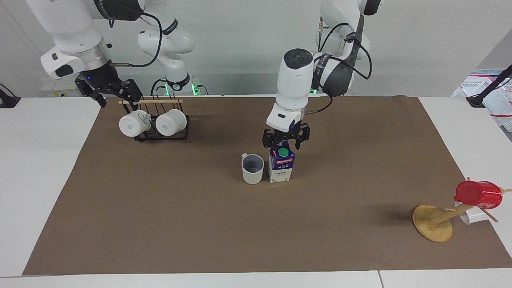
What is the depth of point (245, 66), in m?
1.840
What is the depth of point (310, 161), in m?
1.027
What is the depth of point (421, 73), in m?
1.968
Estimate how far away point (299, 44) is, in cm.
170.3
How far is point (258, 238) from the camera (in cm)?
84.2
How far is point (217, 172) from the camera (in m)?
0.990
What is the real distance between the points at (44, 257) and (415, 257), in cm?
121.3
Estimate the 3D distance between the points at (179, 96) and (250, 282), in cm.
97.5
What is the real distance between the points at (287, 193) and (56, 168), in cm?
92.6
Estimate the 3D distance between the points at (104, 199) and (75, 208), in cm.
9.8
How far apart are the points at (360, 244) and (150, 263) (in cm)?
70.0
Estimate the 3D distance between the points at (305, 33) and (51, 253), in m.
1.700
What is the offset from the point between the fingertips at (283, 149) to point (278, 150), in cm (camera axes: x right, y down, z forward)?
-1.9, 0.1, -1.1
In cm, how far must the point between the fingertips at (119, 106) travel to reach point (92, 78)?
14.6
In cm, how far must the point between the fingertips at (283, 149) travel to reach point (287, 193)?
20.3
